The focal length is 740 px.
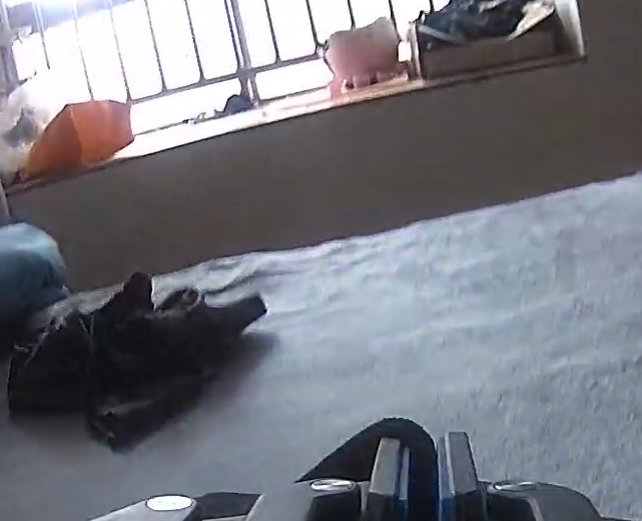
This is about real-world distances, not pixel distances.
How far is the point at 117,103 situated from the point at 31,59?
696 millimetres

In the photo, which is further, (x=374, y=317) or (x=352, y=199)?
(x=352, y=199)

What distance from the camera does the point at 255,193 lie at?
165.0cm

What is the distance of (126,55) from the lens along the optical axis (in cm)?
227.6

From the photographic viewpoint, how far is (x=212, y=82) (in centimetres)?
227.7

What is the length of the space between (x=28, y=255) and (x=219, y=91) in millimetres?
1445

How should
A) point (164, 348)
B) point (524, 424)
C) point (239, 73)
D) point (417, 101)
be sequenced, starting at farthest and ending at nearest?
point (239, 73)
point (417, 101)
point (164, 348)
point (524, 424)

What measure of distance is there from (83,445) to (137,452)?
0.07 meters

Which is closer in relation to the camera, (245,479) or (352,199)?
(245,479)

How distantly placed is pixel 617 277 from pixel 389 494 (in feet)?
1.97

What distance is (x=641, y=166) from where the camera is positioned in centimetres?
155.6

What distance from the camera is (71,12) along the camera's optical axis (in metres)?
2.25

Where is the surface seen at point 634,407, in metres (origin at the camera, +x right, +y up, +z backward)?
(0.193, -0.092, -0.429)

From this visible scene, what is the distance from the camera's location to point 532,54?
165.3cm

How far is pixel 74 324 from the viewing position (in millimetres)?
708

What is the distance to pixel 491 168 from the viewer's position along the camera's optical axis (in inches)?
62.93

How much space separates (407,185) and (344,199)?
0.463 feet

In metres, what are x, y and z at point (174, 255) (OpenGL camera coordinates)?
(-0.334, 0.012, -1.683)

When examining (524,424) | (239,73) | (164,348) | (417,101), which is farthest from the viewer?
(239,73)

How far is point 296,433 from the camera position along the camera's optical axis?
520mm

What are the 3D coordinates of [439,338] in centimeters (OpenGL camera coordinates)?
(9.8, -6.5, -61.6)

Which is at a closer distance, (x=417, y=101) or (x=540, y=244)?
(x=540, y=244)

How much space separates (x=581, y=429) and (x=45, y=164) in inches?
62.74
